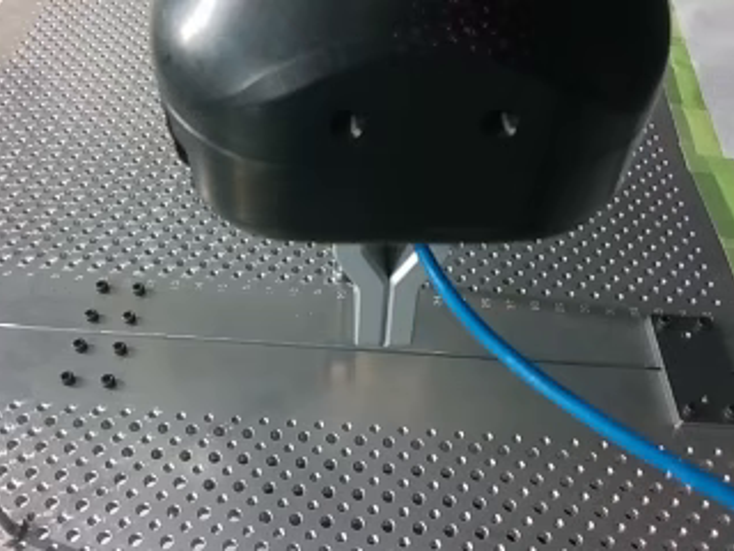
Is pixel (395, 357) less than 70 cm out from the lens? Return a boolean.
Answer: true
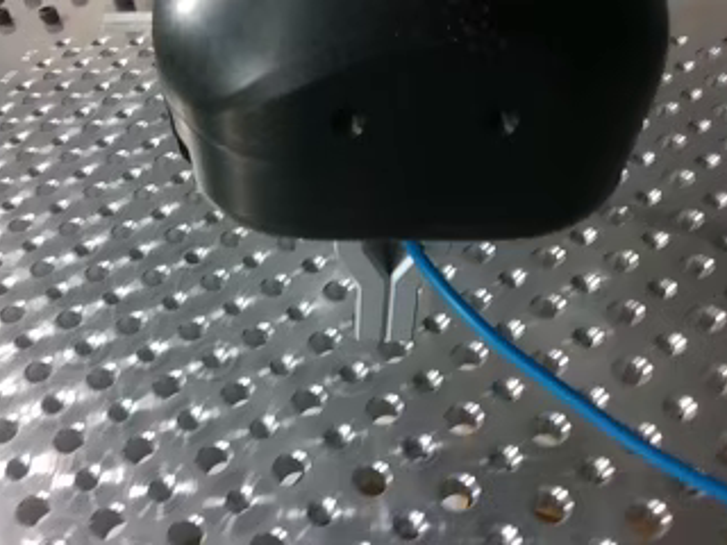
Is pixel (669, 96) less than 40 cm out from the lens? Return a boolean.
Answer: true
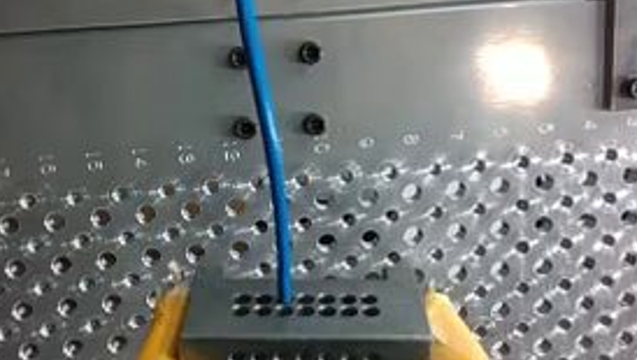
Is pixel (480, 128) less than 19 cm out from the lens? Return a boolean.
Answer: false
